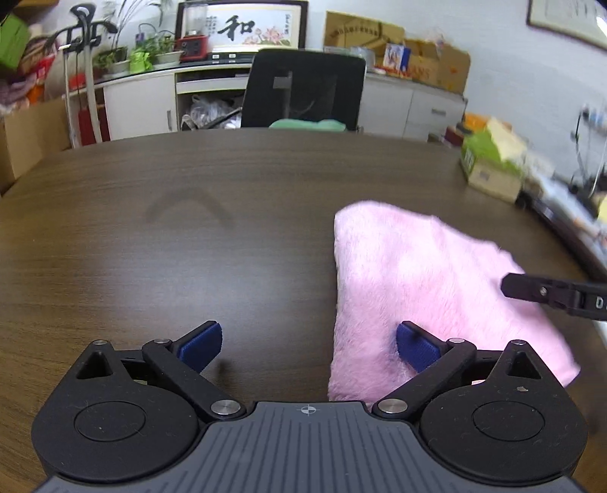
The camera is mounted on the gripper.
deeper of the folded pink towel seen at (425,277) and the black office chair seen at (303,91): the black office chair
range delta the point at (416,138) minus the point at (387,476): 142.5 cm
3D dist the point at (498,104) to the black office chair seen at (303,91): 108.0 cm
range to the point at (393,33): 142.7 cm
the dark wooden table seen at (151,246) range from camera: 21.0 cm
